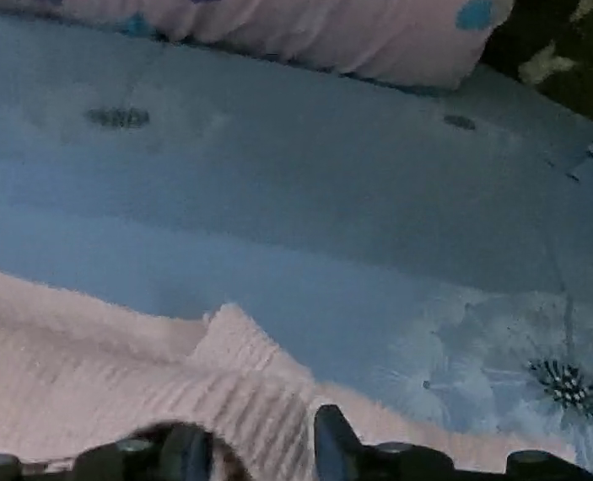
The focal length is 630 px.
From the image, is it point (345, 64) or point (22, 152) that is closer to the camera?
point (22, 152)

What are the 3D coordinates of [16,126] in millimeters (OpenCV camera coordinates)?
(-202, -85, 420)

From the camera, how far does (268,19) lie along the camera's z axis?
0.63 metres

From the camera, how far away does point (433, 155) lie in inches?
21.07

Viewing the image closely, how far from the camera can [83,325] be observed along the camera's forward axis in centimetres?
24.3

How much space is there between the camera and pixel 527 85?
0.88m

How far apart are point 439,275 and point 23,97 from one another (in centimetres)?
35.7

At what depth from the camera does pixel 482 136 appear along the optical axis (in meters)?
0.62

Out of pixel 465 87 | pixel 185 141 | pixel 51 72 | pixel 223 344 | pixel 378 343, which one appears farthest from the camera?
pixel 465 87

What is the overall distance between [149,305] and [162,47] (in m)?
0.45

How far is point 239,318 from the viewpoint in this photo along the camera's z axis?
9.76 inches

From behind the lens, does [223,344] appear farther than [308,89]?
No

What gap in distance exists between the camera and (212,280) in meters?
0.29

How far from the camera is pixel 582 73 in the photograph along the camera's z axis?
83.3 cm

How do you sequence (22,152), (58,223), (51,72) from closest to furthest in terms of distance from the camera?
(58,223)
(22,152)
(51,72)

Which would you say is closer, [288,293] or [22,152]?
[288,293]

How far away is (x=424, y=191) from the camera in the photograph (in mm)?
461

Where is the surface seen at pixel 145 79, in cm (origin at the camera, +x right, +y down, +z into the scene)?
(-14.0, -15.2, 56.3)

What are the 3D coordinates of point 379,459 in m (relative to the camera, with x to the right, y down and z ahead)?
(0.014, 0.036, 0.099)

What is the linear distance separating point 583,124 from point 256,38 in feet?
1.47

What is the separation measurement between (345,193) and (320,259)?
0.382 feet

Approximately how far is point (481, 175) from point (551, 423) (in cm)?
30.1

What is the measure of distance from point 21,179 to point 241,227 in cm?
13.6
